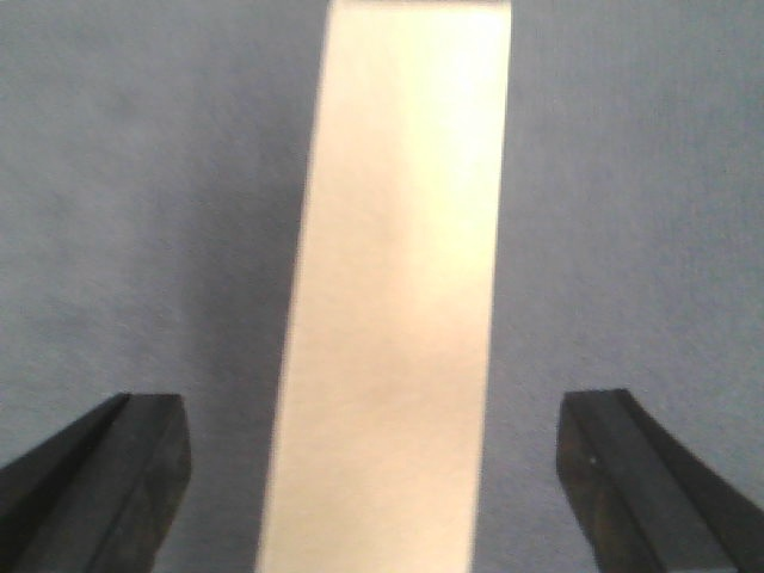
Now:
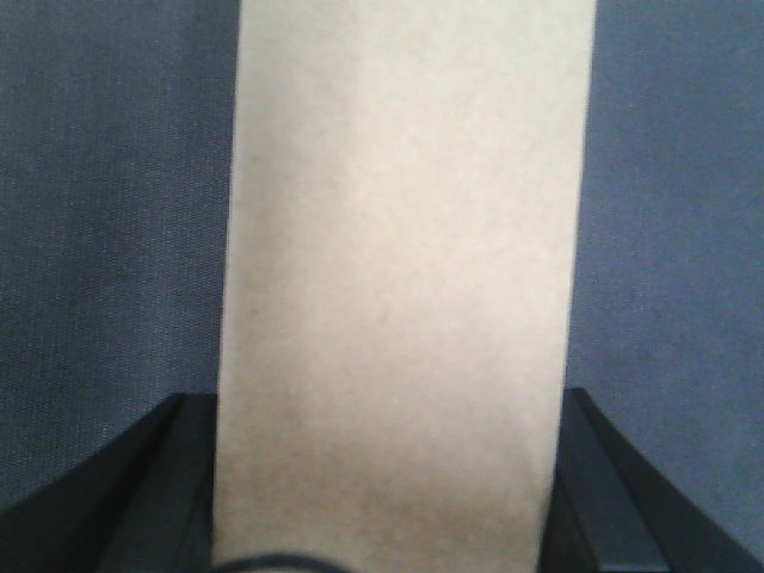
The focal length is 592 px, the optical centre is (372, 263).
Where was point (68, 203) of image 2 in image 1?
[210, 352]
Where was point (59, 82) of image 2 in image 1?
[201, 236]
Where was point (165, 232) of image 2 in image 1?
hidden
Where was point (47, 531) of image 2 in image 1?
on the gripper
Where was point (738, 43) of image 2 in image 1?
out of view
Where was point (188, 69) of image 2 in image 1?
hidden
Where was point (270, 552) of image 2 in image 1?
out of view
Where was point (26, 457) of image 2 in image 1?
out of view
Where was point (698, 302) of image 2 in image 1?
out of view
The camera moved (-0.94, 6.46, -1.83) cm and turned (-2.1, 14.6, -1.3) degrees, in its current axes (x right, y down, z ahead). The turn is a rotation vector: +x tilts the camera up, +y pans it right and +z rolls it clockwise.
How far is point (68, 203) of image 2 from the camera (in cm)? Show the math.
Same point in image 1: (210, 352)
Lens distortion: small
Without the rotation = (210, 352) rotated by (2.1, -14.6, 1.3) degrees = (31, 333)
Shift in y = 333 - 203 = 130 px
Pixels from centre = 333 - 263 = 70 px
Depth = (focal length * move down - pixels from centre * move ahead) / shift = (592 * 6.46 - 70 * (-1.83)) / 130 = (3824.32 - (-128.1)) / 130 = 3952.42 / 130 = 30.4 cm
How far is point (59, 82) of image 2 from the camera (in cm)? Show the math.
Same point in image 1: (201, 236)
Lens distortion: small
Without the rotation = (201, 236) rotated by (2.1, -14.6, 1.3) degrees = (21, 203)
Shift in y = 203 - 82 = 121 px
Pixels from centre = 203 - 263 = -60 px
Depth = (focal length * move down - pixels from centre * move ahead) / shift = (592 * 6.46 - (-60) * (-1.83)) / 121 = (3824.32 - 109.8) / 121 = 3714.52 / 121 = 30.7 cm
